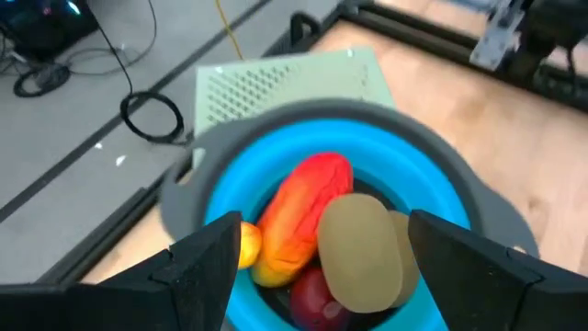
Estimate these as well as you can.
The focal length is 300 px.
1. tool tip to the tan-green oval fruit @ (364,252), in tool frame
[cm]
Right 2.7 centimetres, down 4.4 centimetres, forward 4.2 centimetres.
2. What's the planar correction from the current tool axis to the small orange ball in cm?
Left 4.2 centimetres, down 5.4 centimetres.
